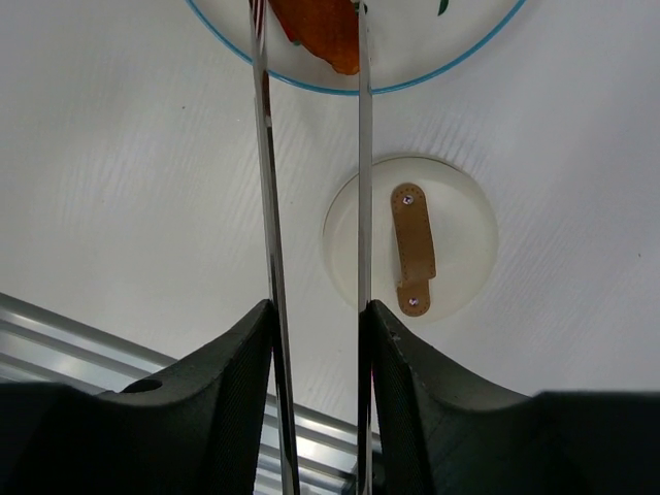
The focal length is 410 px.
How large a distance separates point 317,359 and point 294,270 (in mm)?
72

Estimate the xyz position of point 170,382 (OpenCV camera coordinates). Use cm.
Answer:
(-3.1, 2.5, 7.7)

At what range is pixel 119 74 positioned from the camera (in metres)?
0.23

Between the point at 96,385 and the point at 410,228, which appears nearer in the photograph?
the point at 410,228

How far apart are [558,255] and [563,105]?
3.67 inches

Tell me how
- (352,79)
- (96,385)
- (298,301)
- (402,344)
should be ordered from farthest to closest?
(96,385)
(298,301)
(352,79)
(402,344)

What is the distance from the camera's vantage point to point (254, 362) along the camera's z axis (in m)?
0.10

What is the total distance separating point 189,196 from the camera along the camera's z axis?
257 mm

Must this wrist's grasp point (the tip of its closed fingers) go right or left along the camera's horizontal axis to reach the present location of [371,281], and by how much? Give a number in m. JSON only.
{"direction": "right", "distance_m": 0.029}

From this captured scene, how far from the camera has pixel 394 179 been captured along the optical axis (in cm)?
22.9

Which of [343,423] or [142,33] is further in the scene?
[343,423]

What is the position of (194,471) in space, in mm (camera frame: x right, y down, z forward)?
(-20, 33, 60)

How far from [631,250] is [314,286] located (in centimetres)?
20.8

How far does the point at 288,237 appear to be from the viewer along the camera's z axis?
0.865 feet

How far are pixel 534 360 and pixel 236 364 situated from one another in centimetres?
26.8

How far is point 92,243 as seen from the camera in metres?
0.27

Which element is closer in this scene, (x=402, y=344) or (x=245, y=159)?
(x=402, y=344)

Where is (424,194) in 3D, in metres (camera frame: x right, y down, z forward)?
(0.053, -0.032, 0.226)

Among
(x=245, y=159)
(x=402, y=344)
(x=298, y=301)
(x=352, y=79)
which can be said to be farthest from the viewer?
(x=298, y=301)

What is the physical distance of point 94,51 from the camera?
22.8 cm

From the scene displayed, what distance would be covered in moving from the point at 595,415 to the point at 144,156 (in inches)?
10.43

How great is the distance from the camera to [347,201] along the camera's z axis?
0.24 metres

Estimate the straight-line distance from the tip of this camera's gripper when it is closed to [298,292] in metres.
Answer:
0.13

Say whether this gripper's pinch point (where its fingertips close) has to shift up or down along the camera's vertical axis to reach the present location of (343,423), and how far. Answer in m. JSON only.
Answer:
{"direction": "down", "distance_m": 0.115}

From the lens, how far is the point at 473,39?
207 millimetres

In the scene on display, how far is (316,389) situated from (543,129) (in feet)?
0.76

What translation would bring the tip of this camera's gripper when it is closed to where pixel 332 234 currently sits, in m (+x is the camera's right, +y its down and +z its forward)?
(0.005, -0.030, 0.093)
